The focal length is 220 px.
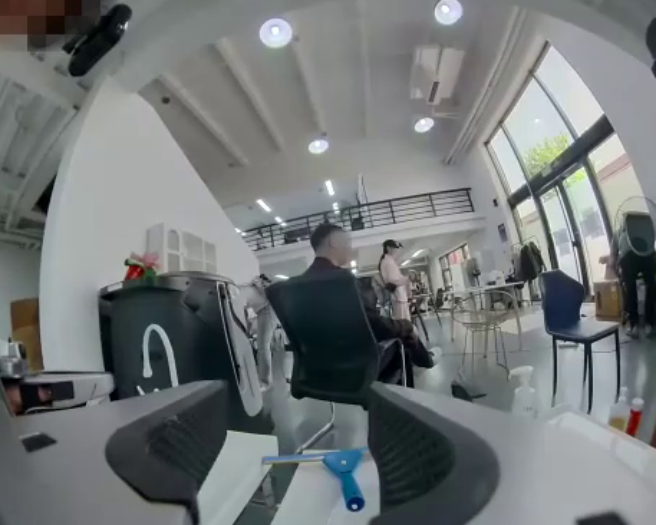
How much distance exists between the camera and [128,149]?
1.589 m

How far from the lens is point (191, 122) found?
4.456 metres

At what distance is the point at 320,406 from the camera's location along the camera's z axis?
5.378 ft

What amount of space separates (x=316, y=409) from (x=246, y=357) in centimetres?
90.4

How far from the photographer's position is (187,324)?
2.555 ft

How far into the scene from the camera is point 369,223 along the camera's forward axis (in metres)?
6.619

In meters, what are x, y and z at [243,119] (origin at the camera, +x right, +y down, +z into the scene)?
(-2.225, -4.049, 5.198)

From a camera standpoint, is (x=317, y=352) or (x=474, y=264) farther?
(x=474, y=264)

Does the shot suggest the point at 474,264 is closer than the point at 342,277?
No

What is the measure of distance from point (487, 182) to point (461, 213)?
3.808ft

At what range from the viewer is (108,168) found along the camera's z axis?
1.311 m

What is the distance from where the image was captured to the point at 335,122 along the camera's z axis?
5.946 metres

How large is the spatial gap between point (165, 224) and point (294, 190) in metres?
5.037

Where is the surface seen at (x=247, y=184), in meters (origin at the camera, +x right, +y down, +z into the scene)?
(-2.567, -2.607, 6.607)

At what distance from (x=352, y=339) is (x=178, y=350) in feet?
2.420

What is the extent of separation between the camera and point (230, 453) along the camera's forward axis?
39.5 centimetres

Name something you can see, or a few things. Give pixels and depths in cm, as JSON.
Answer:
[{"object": "squeegee", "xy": [340, 466], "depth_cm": 36.3}]
